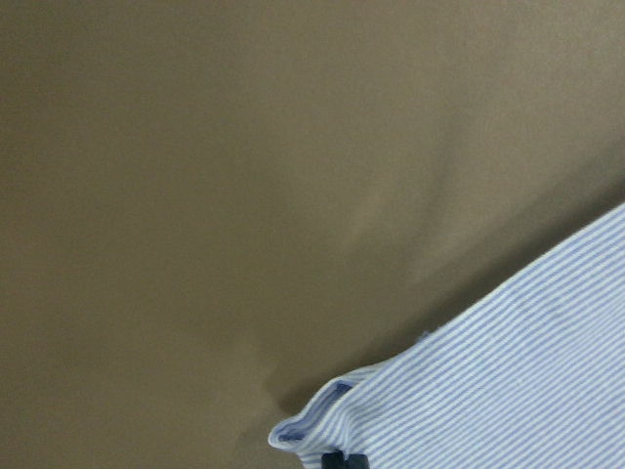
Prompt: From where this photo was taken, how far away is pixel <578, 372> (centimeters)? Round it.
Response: About 16 cm

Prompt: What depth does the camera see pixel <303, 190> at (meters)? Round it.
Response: About 0.16 m

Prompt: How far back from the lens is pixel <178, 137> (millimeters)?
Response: About 152 mm

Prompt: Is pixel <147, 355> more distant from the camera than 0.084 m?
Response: Yes

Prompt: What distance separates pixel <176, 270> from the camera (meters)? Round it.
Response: About 0.16 m

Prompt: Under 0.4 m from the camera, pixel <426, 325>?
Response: Yes

